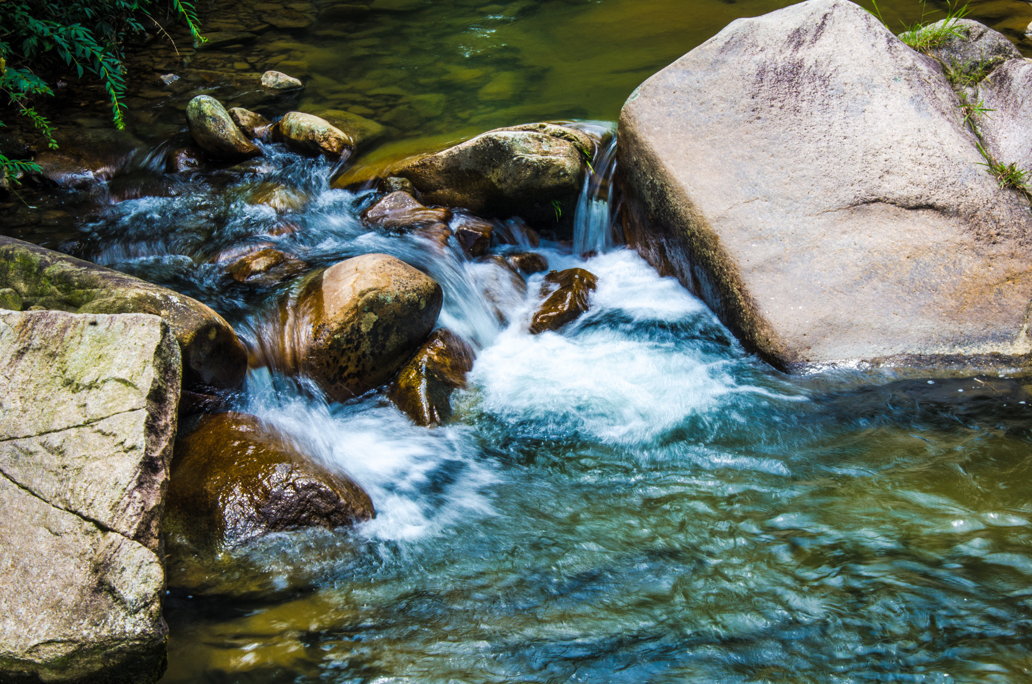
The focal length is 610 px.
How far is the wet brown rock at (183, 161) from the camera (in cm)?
607.4
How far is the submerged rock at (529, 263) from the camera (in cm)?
528.5
